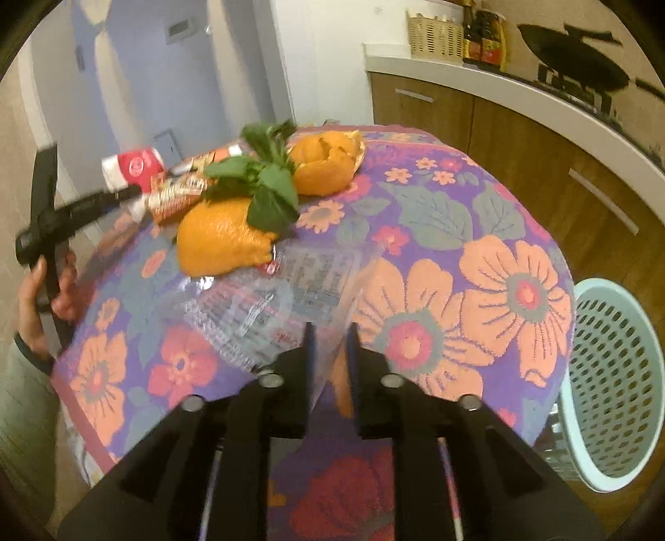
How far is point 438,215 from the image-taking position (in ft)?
0.670

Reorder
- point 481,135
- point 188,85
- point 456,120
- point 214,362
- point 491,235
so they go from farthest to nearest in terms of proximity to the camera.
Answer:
point 188,85, point 456,120, point 481,135, point 491,235, point 214,362

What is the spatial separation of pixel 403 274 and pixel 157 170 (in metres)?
0.315

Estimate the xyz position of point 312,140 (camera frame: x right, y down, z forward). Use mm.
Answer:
(-19, -128, 230)

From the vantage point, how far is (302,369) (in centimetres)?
8.6

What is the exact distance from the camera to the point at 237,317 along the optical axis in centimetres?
16.8

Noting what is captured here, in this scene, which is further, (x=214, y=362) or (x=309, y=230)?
(x=309, y=230)

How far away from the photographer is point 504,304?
141 millimetres

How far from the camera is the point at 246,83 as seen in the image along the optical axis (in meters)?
0.763

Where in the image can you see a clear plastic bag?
(266,300)

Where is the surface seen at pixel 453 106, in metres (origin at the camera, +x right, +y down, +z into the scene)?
(0.254, -0.341, 0.410)

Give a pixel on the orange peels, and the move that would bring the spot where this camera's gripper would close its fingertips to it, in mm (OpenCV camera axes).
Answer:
[225, 241], offset (-78, -57, 43)

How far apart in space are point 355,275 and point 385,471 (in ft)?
0.411

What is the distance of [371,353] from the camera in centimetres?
9.6

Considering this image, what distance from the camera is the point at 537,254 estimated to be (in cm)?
16.0

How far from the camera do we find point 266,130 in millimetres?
173

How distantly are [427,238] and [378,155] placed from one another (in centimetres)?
15.5

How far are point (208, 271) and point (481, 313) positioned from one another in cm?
19.8

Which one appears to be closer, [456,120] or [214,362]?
[214,362]

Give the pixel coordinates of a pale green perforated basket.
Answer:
(615,354)
